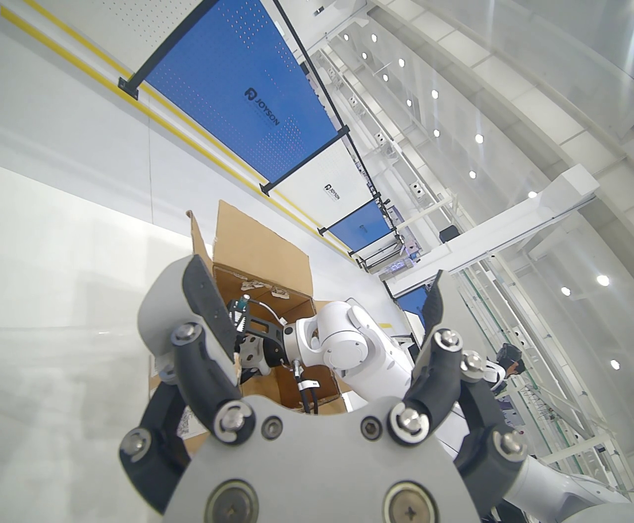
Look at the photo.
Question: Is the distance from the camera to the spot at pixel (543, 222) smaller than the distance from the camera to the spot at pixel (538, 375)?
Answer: Yes

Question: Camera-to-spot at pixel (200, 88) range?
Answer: It's roughly 5.7 ft from the lens.

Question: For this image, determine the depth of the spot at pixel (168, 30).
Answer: Looks like 4.6 ft.

